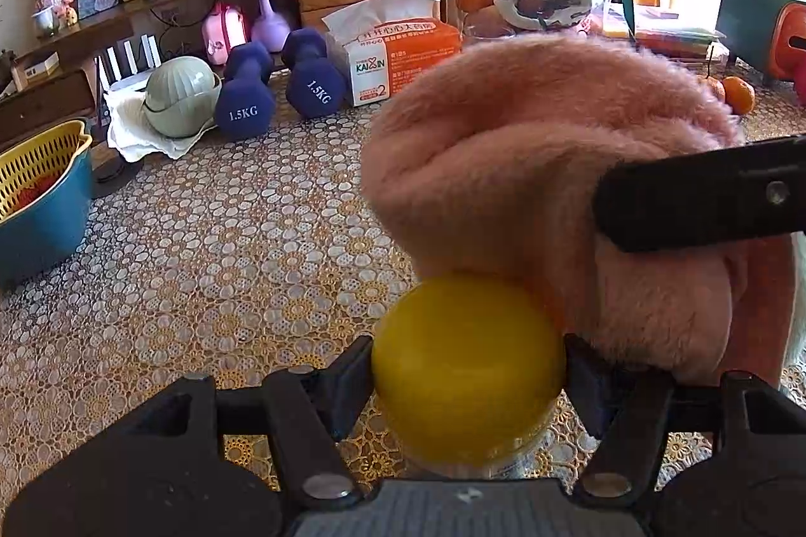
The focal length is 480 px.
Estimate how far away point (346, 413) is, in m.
0.10
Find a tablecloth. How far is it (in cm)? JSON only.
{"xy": [219, 265], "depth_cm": 31.8}
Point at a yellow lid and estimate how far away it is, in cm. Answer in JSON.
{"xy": [468, 368], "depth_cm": 11.6}
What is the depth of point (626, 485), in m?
0.06
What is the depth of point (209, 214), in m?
0.36
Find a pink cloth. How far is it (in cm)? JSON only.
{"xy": [537, 164], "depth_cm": 11.7}
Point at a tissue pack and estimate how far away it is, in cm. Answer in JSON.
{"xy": [403, 56], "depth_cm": 48.4}
